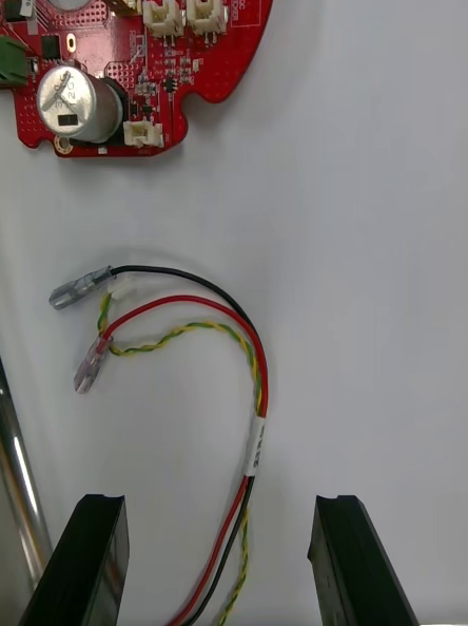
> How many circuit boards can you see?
Just one.
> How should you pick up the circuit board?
Hold it gently by its bare edges, without pressing on the parts mounted on it.
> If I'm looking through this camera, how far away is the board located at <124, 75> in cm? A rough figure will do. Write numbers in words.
eleven centimetres
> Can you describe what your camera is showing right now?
Between and beyond my two dark gripper fingers, a bundle of red, black and twisted yellow-green wires lies on a pale surface, with part of a red circuit board at the top left.
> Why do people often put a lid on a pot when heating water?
The lid keeps heat and steam in, so the water boils sooner and less energy is wasted.
